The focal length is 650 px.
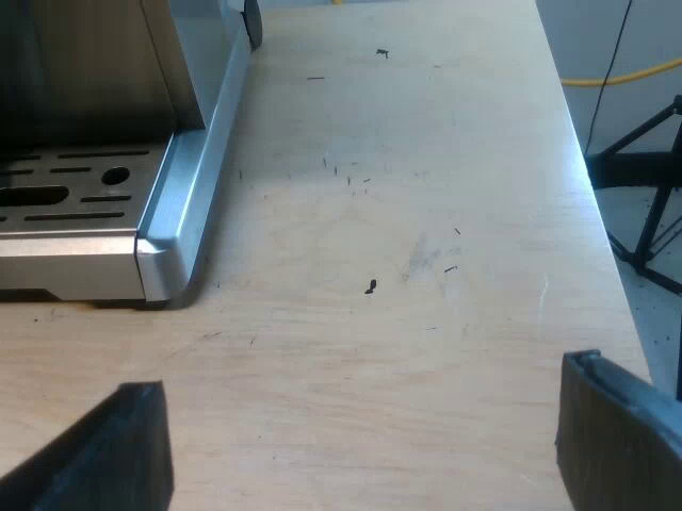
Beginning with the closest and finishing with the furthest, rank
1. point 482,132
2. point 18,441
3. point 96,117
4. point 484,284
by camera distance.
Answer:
point 18,441 → point 484,284 → point 96,117 → point 482,132

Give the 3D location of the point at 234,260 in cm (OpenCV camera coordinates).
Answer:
(-8.2, -0.5, 46.3)

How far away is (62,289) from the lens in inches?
16.74

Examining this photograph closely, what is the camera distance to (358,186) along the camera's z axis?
1.660 feet

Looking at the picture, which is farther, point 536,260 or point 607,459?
point 536,260

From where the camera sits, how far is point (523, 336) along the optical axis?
1.316 ft

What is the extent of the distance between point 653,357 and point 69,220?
1.139 meters

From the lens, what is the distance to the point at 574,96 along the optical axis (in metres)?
1.210

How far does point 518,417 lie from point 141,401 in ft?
1.006

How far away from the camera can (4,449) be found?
14.80 inches

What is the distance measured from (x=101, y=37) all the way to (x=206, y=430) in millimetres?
264

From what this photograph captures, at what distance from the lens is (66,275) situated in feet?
1.365

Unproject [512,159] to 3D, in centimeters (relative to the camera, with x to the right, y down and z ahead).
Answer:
(12.6, -8.5, 51.2)

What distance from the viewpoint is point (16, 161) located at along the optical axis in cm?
46.5

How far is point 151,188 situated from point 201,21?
0.468ft

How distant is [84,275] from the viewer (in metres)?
0.415

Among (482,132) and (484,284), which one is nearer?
(484,284)

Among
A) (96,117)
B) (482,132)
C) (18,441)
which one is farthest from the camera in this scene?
(482,132)

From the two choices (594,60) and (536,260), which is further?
(594,60)

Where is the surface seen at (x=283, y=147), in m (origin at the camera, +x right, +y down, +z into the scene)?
(-0.056, -0.100, 0.545)

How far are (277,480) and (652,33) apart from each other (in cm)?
106.1

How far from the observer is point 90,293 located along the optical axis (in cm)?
42.6

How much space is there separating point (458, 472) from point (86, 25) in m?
0.358
